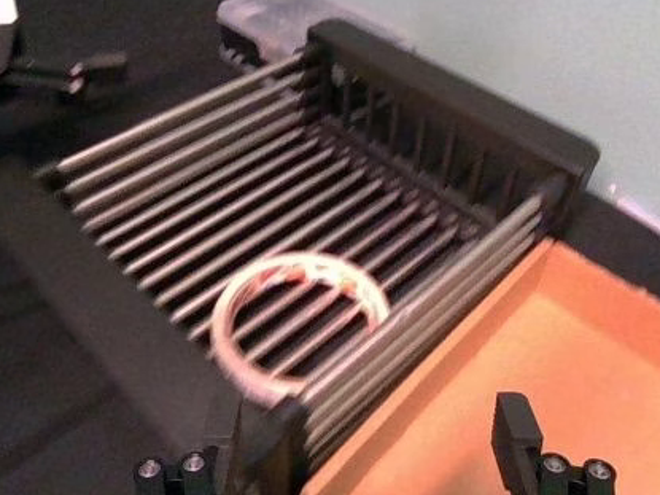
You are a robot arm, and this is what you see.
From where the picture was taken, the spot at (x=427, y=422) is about 31cm away.
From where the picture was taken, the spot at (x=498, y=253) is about 31cm away.
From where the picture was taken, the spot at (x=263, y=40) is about 50cm away.
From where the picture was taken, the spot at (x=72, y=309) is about 26cm away.
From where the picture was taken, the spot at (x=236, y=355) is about 31cm away.
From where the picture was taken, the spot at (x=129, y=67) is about 55cm away.
